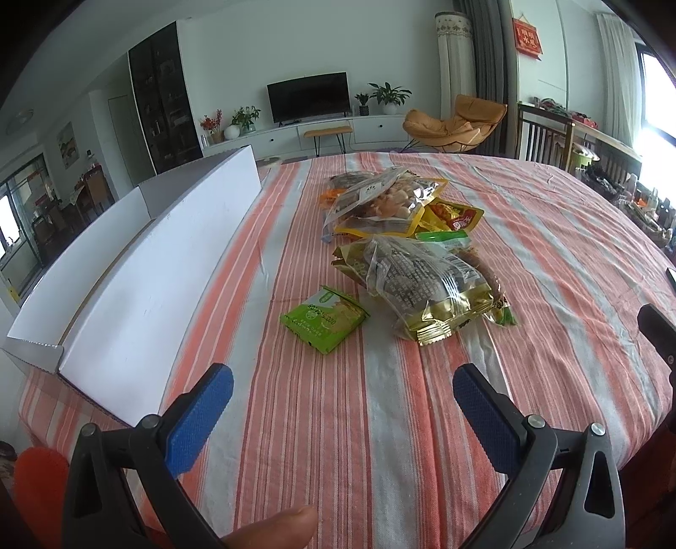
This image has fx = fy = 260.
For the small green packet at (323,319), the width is 2.1 inches.
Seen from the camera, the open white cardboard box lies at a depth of 5.8 inches.
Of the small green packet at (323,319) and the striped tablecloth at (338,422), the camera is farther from the small green packet.
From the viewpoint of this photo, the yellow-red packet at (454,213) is 12.2 inches away.
